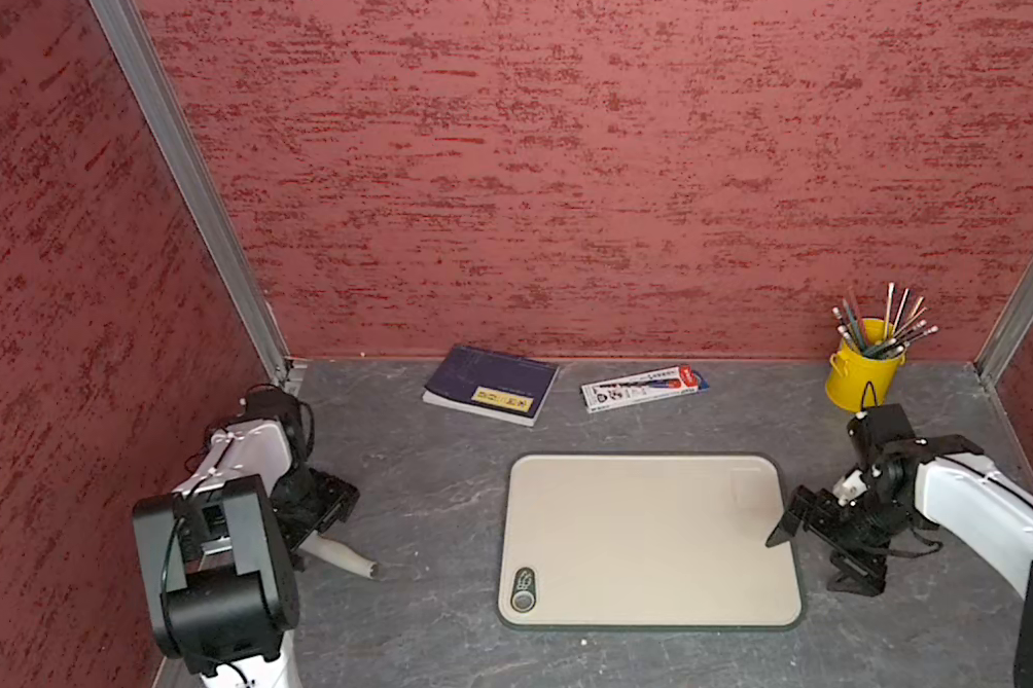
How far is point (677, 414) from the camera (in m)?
1.170
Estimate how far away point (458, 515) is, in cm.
104.9
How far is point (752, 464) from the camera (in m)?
1.104
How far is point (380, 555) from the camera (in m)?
1.000
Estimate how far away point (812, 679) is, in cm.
90.4
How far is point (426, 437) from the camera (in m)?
1.135
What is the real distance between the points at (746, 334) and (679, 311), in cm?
12.2
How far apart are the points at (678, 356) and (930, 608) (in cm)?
55.5
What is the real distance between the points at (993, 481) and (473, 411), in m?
0.755
